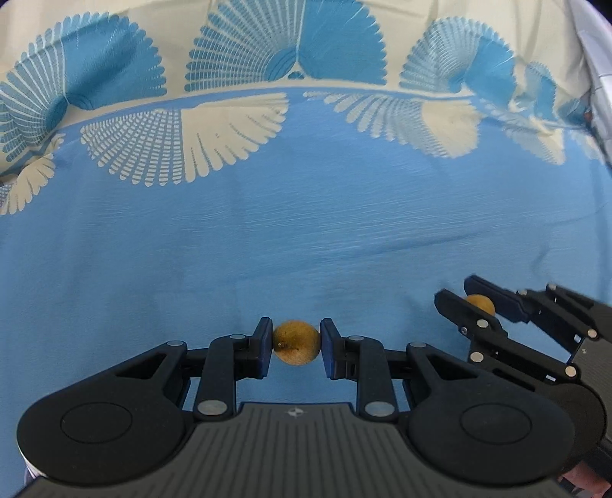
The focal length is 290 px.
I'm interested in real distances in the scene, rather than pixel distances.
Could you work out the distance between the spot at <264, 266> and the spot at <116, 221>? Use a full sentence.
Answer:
The spot at <116, 221> lies at a distance from the spot at <264, 266> of about 13.7 centimetres.
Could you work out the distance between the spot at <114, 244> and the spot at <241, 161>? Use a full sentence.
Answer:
The spot at <241, 161> lies at a distance from the spot at <114, 244> of about 13.6 centimetres.
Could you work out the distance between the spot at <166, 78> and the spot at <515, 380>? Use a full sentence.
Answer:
The spot at <515, 380> lies at a distance from the spot at <166, 78> of about 40.0 centimetres.
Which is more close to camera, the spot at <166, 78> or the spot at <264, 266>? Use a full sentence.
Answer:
Of the spot at <264, 266> and the spot at <166, 78>, the one nearer the lens is the spot at <264, 266>.
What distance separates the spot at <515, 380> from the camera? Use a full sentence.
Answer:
The spot at <515, 380> is at a depth of 9.4 centimetres.
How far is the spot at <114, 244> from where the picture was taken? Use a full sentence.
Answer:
The spot at <114, 244> is at a depth of 19.7 centimetres.
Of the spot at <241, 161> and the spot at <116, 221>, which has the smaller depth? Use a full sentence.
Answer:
Comparing the spot at <241, 161> and the spot at <116, 221>, the smaller distance from the camera belongs to the spot at <116, 221>.
